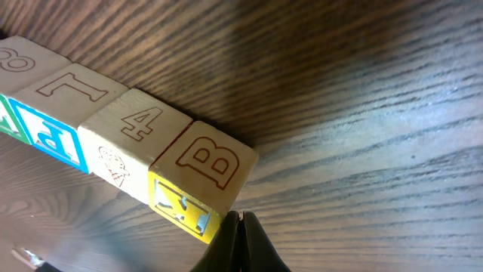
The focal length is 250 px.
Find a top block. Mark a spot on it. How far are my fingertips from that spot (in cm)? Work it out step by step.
Where the fingertips would meet: at (238, 225), depth ≈ 9.5 cm
Top block: at (61, 100), depth ≈ 9.6 cm
Forward = object depth - fingertip depth = 9.6 - 9.5 = 0.1 cm
Right of the fingertips ≈ -7.0 cm
Down from the fingertips ≈ -4.8 cm
Distance = √(forward² + right² + down²) = √(0.1² + (-7.0)² + (-4.8)²) = 8.5 cm
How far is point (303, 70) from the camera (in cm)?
7.7
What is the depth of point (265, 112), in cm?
9.2
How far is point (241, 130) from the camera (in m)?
0.10
